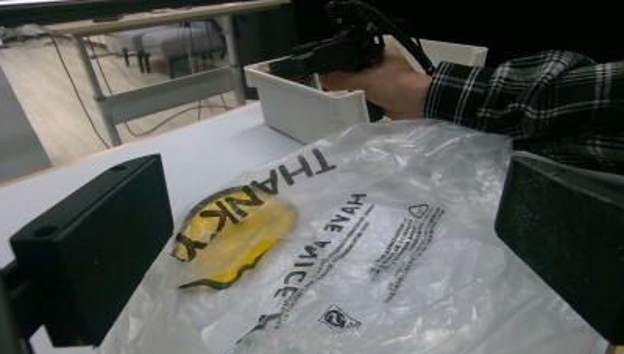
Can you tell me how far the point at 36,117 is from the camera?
255.5 cm

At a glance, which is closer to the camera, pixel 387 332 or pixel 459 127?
pixel 387 332

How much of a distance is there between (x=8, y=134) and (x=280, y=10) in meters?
1.308

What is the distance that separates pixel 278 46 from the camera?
1.839 metres

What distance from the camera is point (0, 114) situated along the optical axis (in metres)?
1.296

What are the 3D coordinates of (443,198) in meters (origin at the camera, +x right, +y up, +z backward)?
(0.110, -0.018, -0.283)

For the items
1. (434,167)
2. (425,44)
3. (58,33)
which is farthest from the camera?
(58,33)

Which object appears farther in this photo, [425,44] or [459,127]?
[425,44]

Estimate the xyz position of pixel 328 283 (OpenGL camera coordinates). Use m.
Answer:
(0.011, -0.070, -0.225)

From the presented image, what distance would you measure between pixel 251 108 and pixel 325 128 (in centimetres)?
22.4

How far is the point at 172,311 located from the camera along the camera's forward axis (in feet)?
0.701

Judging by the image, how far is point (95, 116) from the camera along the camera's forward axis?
248.8 centimetres

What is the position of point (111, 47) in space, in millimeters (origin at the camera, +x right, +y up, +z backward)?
(-2433, 1573, -4057)

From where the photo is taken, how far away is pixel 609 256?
64mm

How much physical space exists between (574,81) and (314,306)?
0.288 meters

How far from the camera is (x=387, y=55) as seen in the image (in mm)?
385

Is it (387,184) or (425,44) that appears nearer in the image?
(387,184)

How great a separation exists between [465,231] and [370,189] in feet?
0.287

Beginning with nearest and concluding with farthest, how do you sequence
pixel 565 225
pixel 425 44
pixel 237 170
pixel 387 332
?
pixel 565 225
pixel 387 332
pixel 237 170
pixel 425 44

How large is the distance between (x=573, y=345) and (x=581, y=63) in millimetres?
254

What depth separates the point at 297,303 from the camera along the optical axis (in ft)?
0.691

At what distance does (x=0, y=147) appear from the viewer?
4.357 ft

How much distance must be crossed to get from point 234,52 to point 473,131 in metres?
1.876
